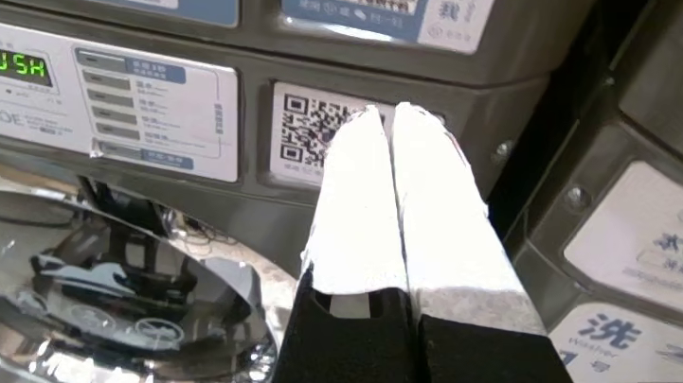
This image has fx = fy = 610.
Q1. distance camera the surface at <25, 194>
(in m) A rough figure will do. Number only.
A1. 0.51

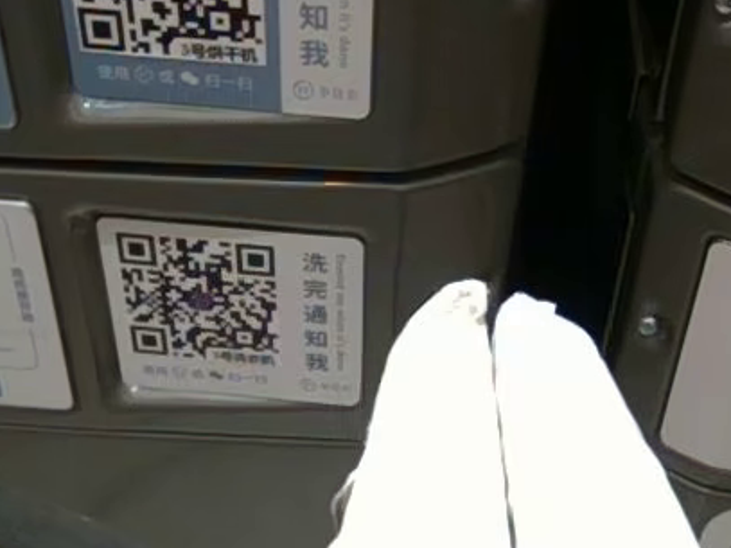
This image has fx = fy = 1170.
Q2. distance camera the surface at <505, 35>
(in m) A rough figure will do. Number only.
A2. 0.40

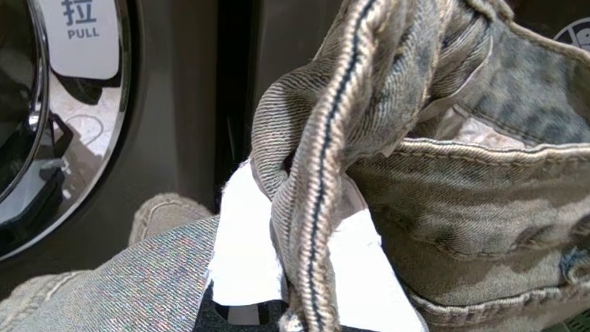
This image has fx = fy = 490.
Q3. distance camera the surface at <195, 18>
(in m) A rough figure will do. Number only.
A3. 0.38

